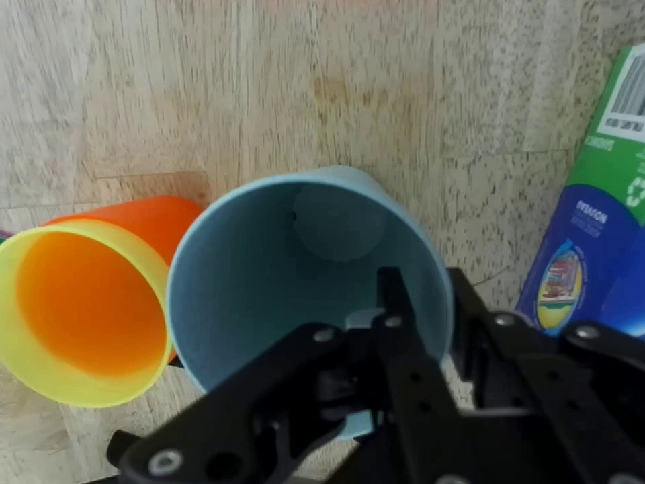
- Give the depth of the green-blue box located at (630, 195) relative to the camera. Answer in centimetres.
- 18.3 centimetres
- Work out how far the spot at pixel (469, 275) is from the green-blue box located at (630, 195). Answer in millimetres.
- 94 millimetres
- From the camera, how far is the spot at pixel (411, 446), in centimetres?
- 7.6 centimetres
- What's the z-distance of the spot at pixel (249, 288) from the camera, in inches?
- 7.9 inches
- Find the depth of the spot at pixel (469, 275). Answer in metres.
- 0.262 metres
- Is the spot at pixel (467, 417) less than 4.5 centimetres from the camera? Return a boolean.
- False
